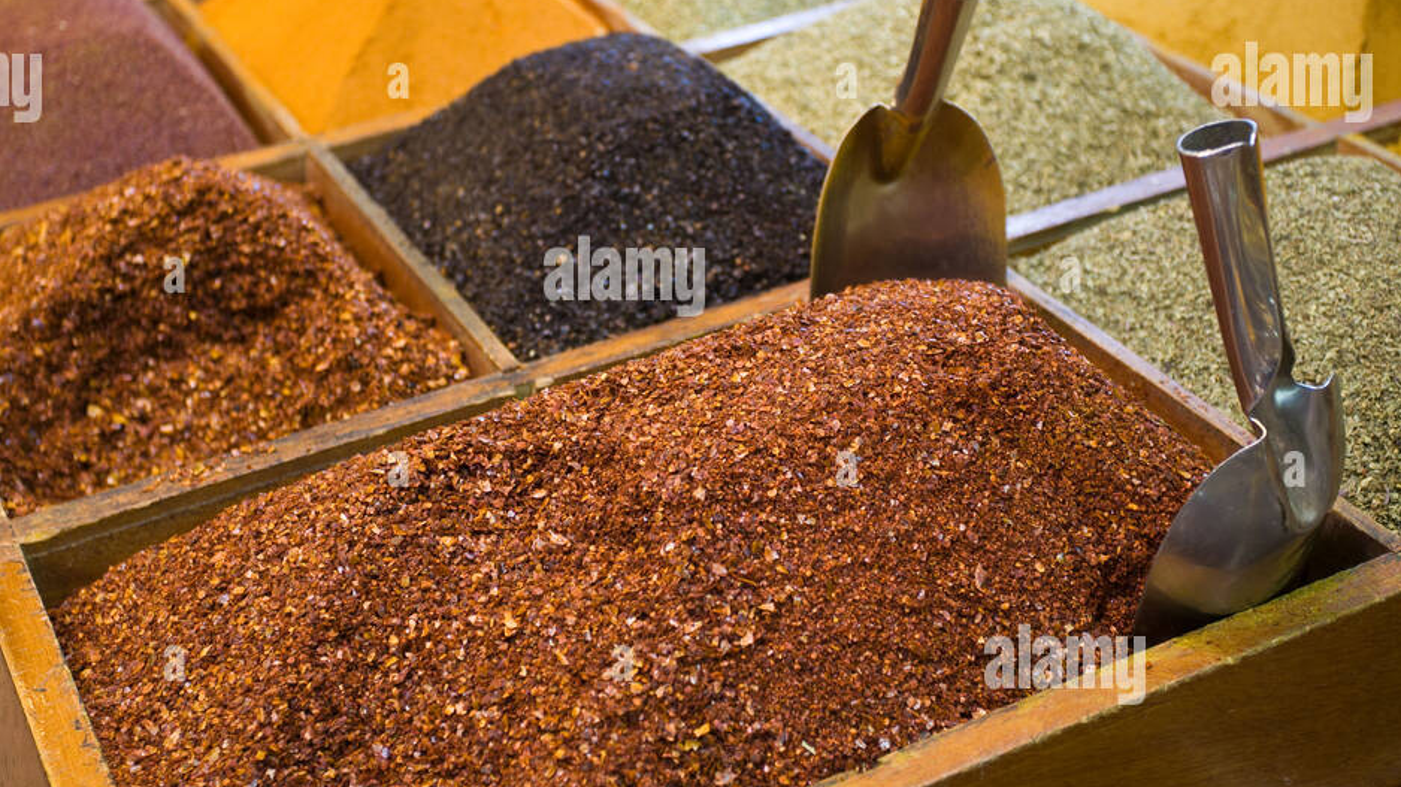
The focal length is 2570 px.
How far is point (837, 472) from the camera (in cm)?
108.8
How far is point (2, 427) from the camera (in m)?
1.203
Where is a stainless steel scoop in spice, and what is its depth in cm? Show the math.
Position in the image: (1285, 414)
Endpoints: (1243, 608), (1246, 118)
Size in the image = sqrt((1246 - 1243)**2 + (608 - 118)**2) = 490 px
Actual size ~ 20.0 cm
Distance = focal length * actual size / size in the image = 2570 * 20.0 / 490 = 104.9 cm
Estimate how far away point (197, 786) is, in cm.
102.4
